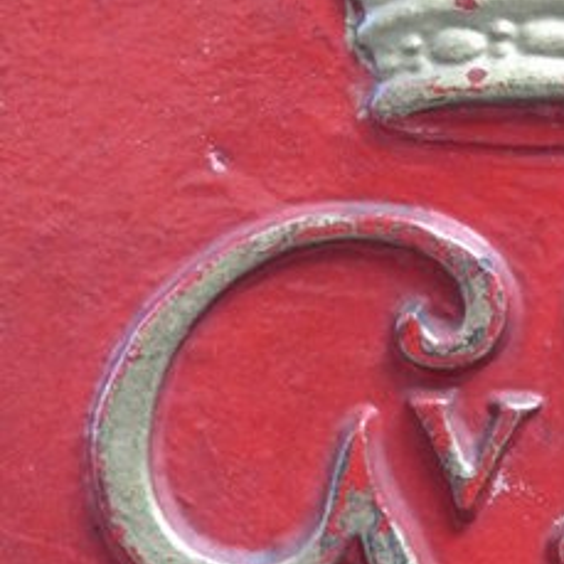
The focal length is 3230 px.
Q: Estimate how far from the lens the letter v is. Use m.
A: roughly 0.663 meters
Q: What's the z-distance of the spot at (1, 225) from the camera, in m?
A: roughly 0.670 meters
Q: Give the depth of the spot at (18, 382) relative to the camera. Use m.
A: roughly 0.671 meters
